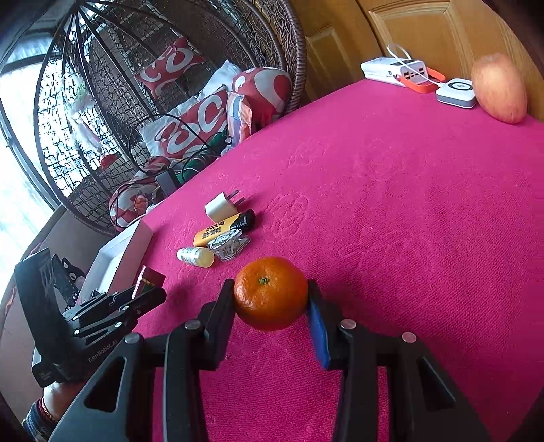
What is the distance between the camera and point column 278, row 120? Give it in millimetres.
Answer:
392 millimetres
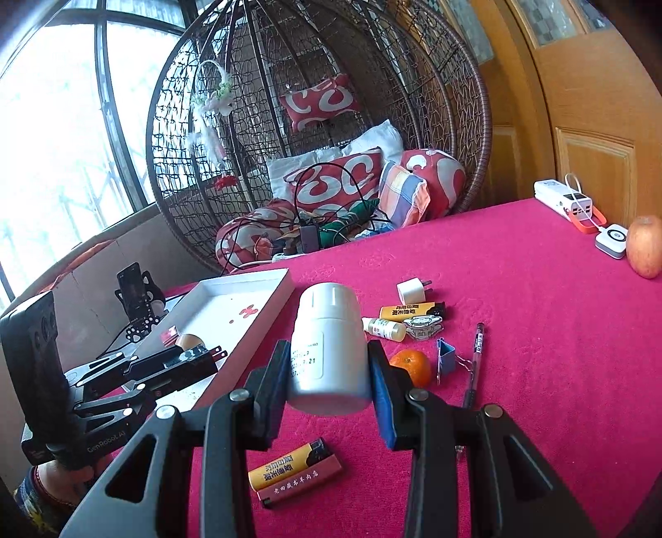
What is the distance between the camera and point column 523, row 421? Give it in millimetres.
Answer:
133 millimetres
